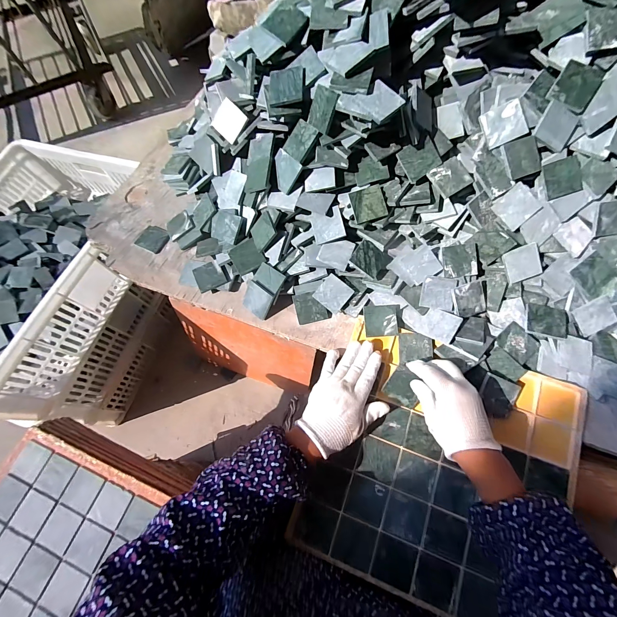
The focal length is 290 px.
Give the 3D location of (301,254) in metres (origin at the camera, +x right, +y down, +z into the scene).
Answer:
(-0.012, -0.091, 0.485)

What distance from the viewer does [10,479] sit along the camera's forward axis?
42.7 cm

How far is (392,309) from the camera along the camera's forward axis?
0.455 metres

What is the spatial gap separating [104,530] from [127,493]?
0.049 meters

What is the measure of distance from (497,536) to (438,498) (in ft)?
0.329

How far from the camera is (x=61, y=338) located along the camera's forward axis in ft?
1.943

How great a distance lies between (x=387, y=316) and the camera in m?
0.452

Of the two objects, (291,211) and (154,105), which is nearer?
(291,211)

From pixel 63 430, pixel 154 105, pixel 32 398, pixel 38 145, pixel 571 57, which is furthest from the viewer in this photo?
pixel 154 105

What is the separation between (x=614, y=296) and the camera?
435 millimetres

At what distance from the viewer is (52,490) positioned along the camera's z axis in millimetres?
424

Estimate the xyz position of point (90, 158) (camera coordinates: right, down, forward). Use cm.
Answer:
(-53.6, -37.0, 71.7)

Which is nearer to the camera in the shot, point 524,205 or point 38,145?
point 524,205

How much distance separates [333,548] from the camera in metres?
0.377

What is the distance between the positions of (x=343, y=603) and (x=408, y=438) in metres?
0.195

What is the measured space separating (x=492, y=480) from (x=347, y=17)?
1.891 feet

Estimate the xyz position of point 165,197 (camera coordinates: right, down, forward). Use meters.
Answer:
(-0.292, -0.226, 0.594)

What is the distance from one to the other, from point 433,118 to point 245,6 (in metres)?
1.008

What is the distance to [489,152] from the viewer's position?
0.419 m

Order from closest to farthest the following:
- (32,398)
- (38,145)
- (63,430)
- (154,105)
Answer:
(63,430)
(32,398)
(38,145)
(154,105)

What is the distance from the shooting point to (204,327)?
0.749 metres

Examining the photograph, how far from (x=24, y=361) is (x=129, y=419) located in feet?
1.316
